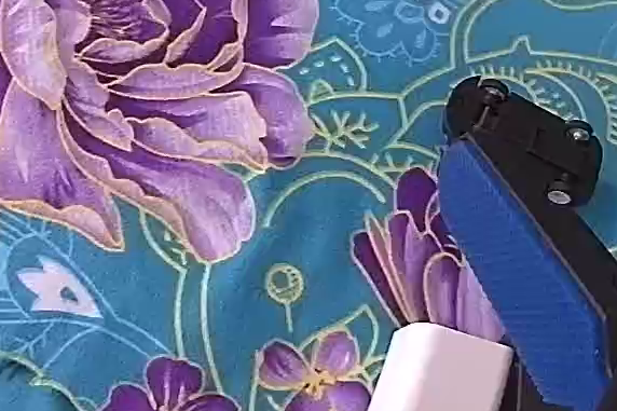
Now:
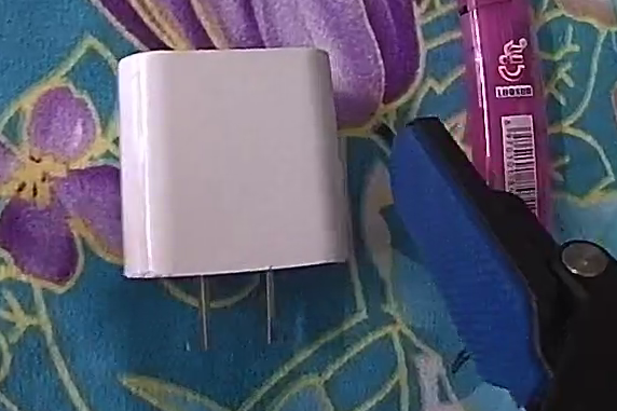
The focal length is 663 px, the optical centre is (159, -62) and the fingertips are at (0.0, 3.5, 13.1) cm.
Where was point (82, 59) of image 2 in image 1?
[357, 317]
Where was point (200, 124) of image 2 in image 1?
[435, 368]
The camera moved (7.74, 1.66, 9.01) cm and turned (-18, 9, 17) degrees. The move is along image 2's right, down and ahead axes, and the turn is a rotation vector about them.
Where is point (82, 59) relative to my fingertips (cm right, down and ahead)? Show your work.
Match in image 1: (357, 317)
Lens distortion: too large to triangulate
Depth ≈ 14.1 cm
Right of the camera = (x − centre x) × depth ÷ focal length = (82 − 159) × 14.1 ÷ 663 = -1.6 cm
Down from the camera = (y − centre y) × depth ÷ focal length = (59 − (-62)) × 14.1 ÷ 663 = 2.6 cm
From the fingertips = (right, down, depth) − fingertips = (-1.6, 2.6, 14.1) − (0.0, 3.5, 13.1) = (-1.6, -0.9, 1.0) cm
Is that point where the fingertips would close? maybe
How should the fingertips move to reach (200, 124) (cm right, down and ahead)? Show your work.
Match in image 1: (435, 368)
Lens distortion: too large to triangulate
Depth ≈ 11.5 cm
Right of the camera = (x − centre x) × depth ÷ focal length = (200 − 159) × 11.5 ÷ 663 = 0.7 cm
Down from the camera = (y − centre y) × depth ÷ focal length = (124 − (-62)) × 11.5 ÷ 663 = 3.2 cm
From the fingertips = (right, down, depth) − fingertips = (0.7, 3.2, 11.5) − (0.0, 3.5, 13.1) = (0.7, -0.3, -1.6) cm
Is that point where the fingertips would close? yes
